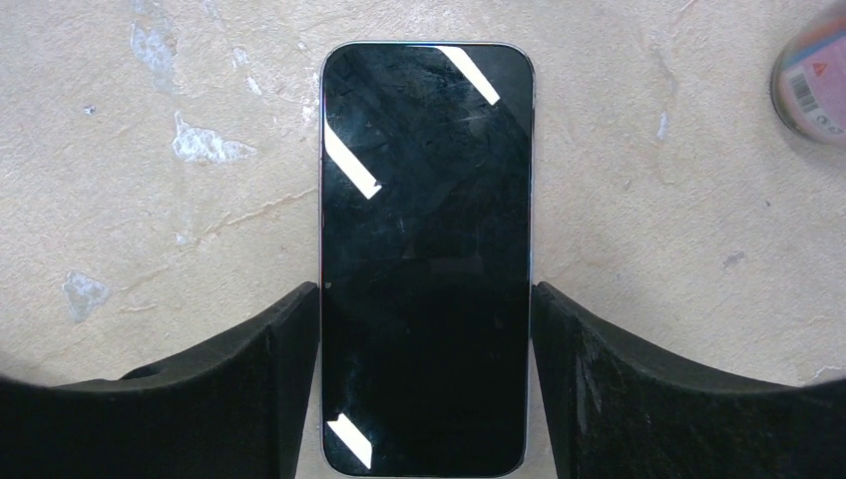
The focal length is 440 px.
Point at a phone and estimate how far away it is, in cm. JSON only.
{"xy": [427, 109], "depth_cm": 14.3}
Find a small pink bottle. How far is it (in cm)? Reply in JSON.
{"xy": [809, 72], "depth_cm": 13.0}
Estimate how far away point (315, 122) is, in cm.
14.9
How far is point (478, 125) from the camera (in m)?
0.143
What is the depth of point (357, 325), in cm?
14.8
